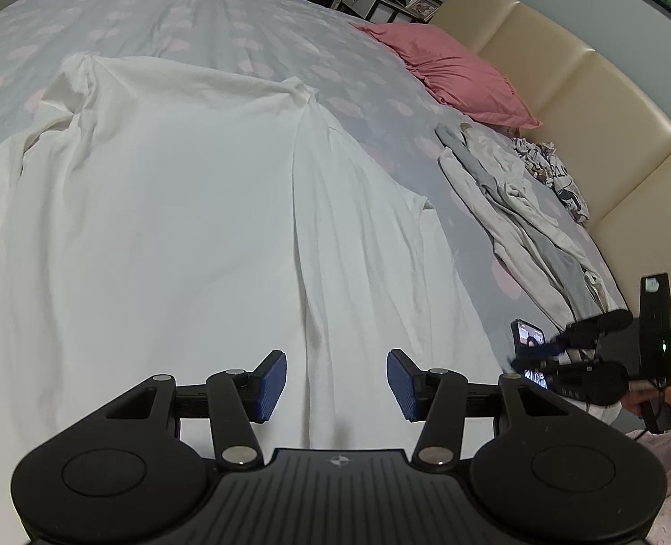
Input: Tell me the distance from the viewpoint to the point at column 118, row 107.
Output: Approx. 12.5 in.
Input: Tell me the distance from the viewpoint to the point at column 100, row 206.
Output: Approx. 9.7 in.
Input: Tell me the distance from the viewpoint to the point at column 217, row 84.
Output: Approx. 15.4 in.
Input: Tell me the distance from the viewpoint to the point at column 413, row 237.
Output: Approx. 16.6 in.
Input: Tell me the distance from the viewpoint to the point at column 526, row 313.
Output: Approx. 17.7 in.
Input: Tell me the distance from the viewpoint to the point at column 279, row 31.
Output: Approx. 28.4 in.
